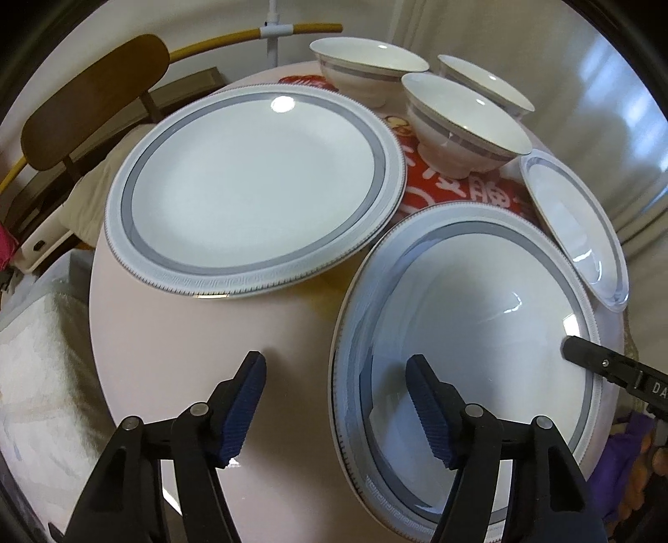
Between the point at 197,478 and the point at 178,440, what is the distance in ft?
0.05

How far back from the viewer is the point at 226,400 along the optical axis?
0.266 ft

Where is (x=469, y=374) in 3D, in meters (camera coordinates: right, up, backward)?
(0.092, -0.050, -0.148)

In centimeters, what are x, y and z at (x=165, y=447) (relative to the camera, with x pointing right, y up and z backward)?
(-4.6, -4.4, -5.6)

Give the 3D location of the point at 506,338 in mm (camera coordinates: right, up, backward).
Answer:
(126, -30, -152)

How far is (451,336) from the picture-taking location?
0.15 m

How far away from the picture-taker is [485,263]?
0.15 m

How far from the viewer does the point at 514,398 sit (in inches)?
5.36

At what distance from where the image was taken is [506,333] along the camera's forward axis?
153 millimetres

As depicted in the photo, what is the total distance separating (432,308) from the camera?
150 mm

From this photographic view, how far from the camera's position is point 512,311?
0.503ft

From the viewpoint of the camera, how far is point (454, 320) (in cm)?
15.4

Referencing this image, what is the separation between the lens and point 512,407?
0.438 feet
